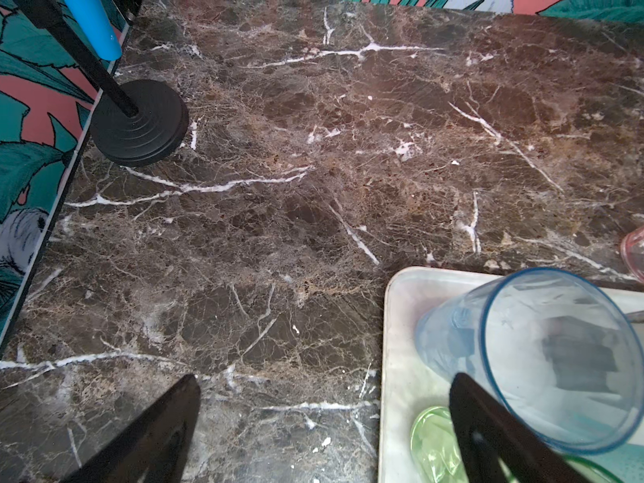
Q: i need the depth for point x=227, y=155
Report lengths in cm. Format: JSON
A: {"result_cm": 33.2}
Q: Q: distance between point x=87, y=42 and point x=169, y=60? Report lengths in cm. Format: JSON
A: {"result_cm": 13.3}
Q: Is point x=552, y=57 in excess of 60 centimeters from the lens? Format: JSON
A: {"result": false}
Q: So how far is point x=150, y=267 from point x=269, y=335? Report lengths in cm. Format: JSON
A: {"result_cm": 14.7}
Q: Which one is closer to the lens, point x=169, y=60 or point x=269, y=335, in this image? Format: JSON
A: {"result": "point x=269, y=335"}
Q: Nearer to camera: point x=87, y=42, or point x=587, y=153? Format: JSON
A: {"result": "point x=87, y=42"}
